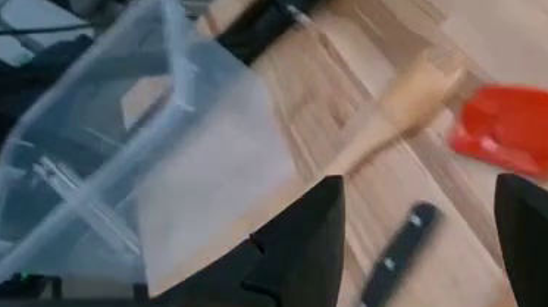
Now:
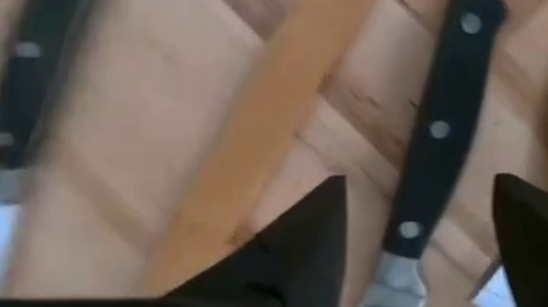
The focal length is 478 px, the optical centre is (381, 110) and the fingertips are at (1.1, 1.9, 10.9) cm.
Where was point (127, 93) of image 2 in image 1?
[427, 298]
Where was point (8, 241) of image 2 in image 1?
out of view
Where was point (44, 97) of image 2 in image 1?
[387, 290]
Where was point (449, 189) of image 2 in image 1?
out of view
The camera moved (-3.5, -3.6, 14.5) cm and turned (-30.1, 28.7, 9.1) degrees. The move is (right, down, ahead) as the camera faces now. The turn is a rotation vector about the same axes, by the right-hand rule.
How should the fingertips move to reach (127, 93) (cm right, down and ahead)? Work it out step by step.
In image 1: (427, 298)
Lens distortion: small
Corrected for the turn = (427, 298) rotated by (30.1, -28.7, -9.1) degrees = (186, 48)
Shift in x = 186 - 127 = 59 px
Pixels from centre = 186 - 381 = -195 px
Depth = (focal length × move right - pixels from centre × move ahead) / shift = (478 × (-3.5) - (-195) × 14.5) / 59 = (-1673 - (-2827.5)) / 59 = 1154.5 / 59 = 19.6 cm
Right of the camera = (x - centre x) × depth / focal length = (127 - 381) × 19.6 / 478 = -10.4 cm
Down from the camera = (y - centre y) × depth / focal length = (93 - 110) × 19.6 / 478 = -0.7 cm
Offset = (right, down, depth) - fingertips = (-10.4, -0.7, 19.6) - (1.1, 1.9, 10.9) = (-11.5, -2.6, 8.7) cm
Between the fingers? no
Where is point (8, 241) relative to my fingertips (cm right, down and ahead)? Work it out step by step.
In image 1: out of view, so can't triangulate
Depth ≈ 19.2 cm
Right of the camera ≈ -15.2 cm
Down from the camera ≈ 5.4 cm
Offset = (right, down, depth) - fingertips = (-15.2, 5.4, 19.2) - (1.1, 1.9, 10.9) = (-16.3, 3.5, 8.3) cm
Between the fingers? no
